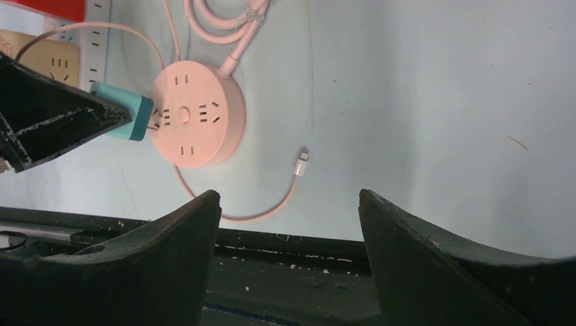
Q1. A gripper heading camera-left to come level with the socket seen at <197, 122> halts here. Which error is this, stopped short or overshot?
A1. stopped short

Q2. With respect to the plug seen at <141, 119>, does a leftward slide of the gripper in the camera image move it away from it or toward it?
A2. toward it

